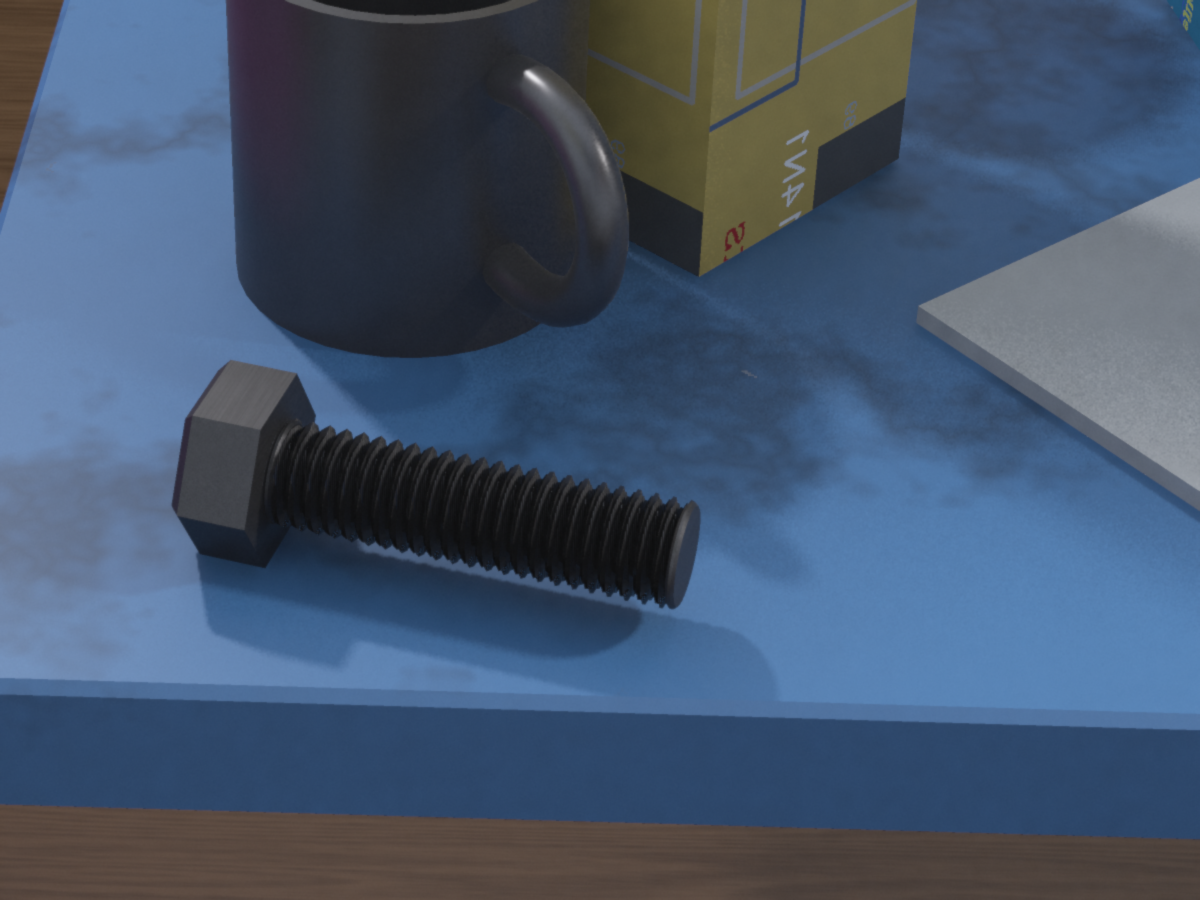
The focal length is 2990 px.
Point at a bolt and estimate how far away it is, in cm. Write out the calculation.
Location: (410, 498)
Endpoints: (180, 450), (695, 555)
Apparent size = sqrt((695 - 180)^2 + (555 - 450)^2) = 526 px
Actual size: about 9.2 cm
Distance from the camera = focal length * actual size / apparent size = 2990 * 9.2 / 526 = 52.3 cm
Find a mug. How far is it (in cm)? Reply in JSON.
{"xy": [420, 171], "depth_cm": 56.8}
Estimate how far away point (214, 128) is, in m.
0.661
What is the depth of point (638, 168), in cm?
61.8
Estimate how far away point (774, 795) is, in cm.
52.7
